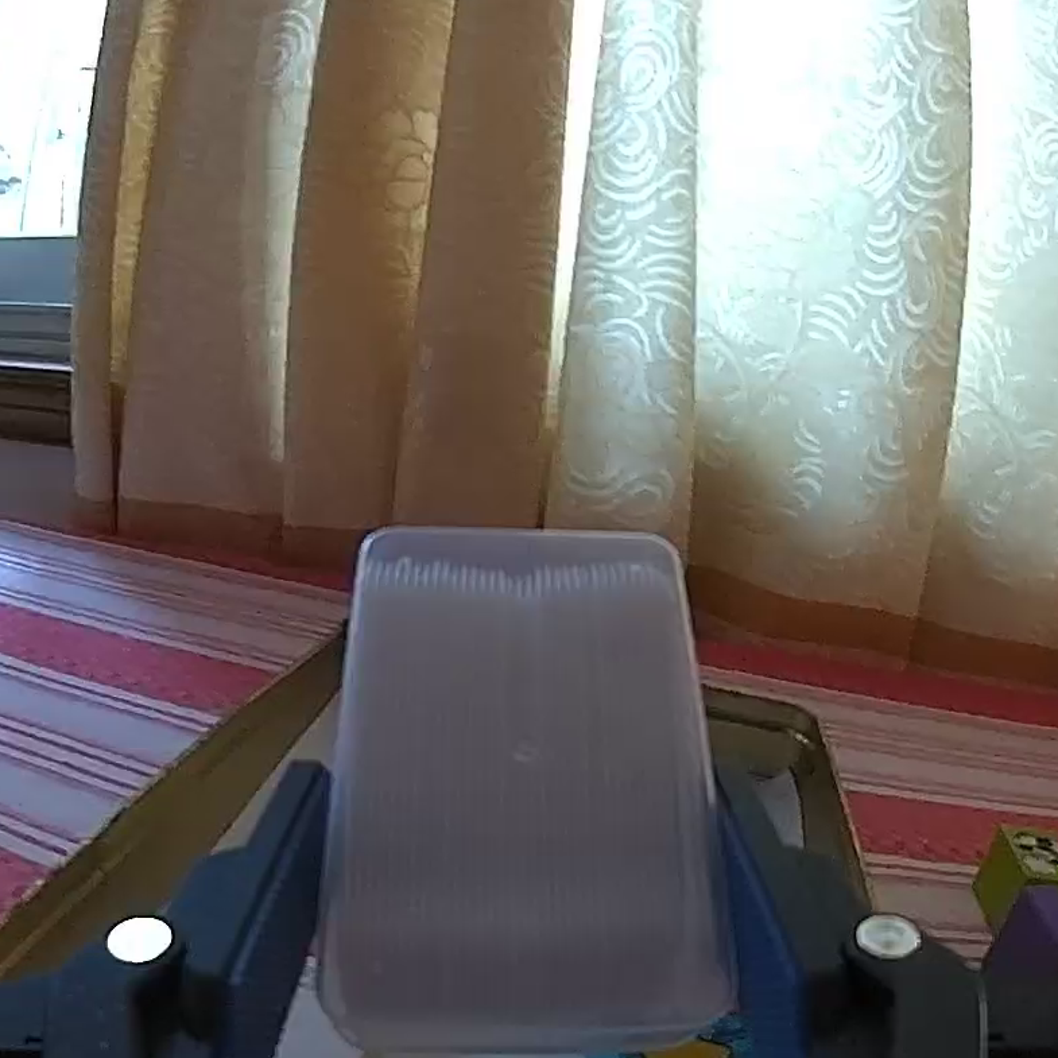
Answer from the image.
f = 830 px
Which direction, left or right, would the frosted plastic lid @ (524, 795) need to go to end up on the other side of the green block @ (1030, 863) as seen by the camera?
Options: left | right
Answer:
right
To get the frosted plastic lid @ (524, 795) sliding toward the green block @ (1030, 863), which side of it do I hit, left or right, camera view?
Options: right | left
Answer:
left
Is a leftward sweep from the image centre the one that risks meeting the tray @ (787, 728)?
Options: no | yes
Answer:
no
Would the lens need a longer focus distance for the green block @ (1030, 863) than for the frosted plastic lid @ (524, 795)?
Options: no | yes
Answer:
yes
